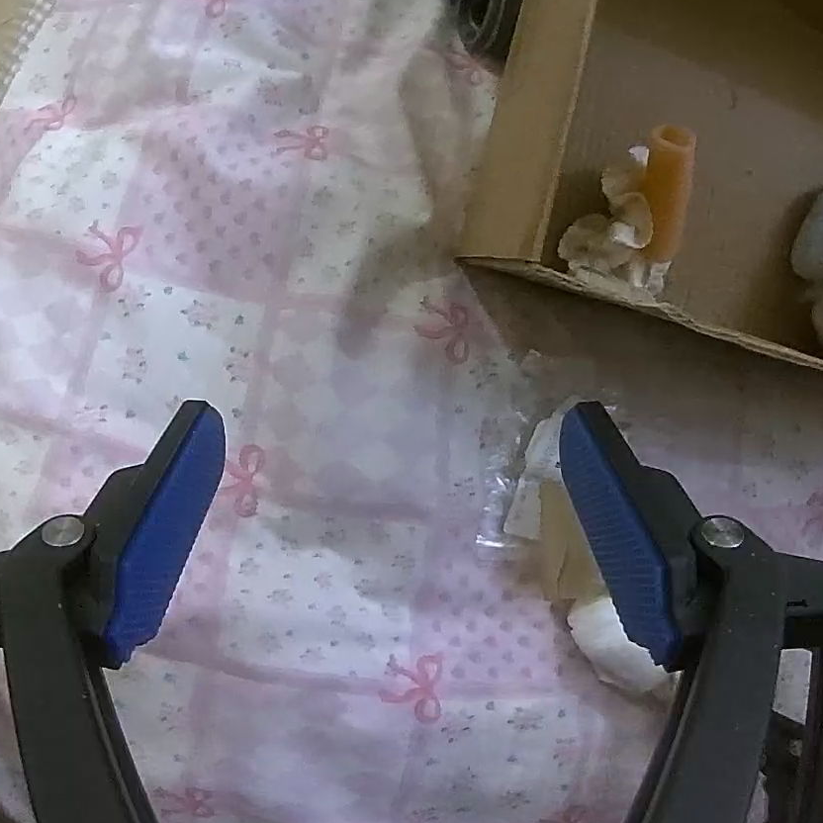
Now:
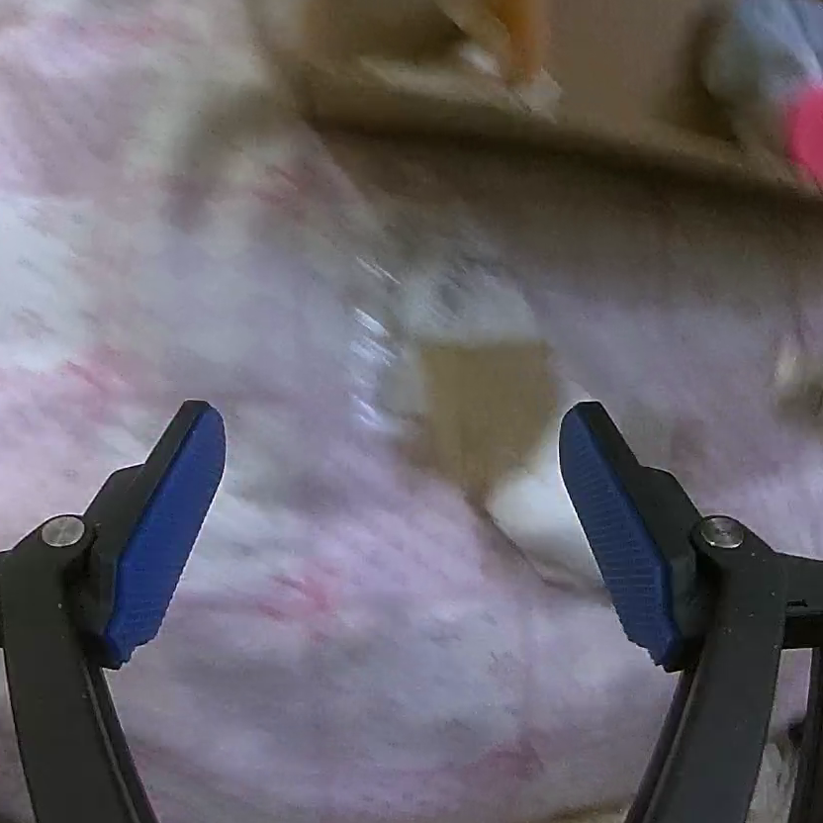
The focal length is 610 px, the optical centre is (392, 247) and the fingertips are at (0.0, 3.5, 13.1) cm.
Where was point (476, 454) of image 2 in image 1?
[570, 578]
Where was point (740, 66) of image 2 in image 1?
out of view
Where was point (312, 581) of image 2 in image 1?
[421, 670]
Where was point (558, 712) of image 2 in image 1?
[598, 791]
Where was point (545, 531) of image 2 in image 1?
[610, 649]
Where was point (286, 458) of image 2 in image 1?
[414, 565]
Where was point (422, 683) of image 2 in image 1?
[499, 760]
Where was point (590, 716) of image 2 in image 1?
[622, 796]
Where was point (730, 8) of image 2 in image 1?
out of view
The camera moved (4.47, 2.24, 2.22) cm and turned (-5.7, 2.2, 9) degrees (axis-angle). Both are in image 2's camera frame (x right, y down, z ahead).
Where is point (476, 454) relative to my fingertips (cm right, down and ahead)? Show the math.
Same point in image 1: (570, 578)
Lens distortion: too large to triangulate
Estimated depth: about 16.7 cm
Right of the camera: about 2.4 cm
Down from the camera: about 5.9 cm
Offset = (right, down, depth) - fingertips = (2.4, 5.9, 16.7) - (0.0, 3.5, 13.1) = (2.4, 2.4, 3.6) cm
Between the fingers? no
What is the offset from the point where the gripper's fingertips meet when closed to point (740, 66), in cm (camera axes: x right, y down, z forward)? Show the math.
Same point in image 1: out of view, so can't triangulate
Estimated depth: about 20.9 cm
Right of the camera: about 14.0 cm
Down from the camera: about -7.3 cm
Offset = (right, down, depth) - fingertips = (14.0, -7.3, 20.9) - (0.0, 3.5, 13.1) = (14.0, -10.8, 7.8) cm
Between the fingers? no
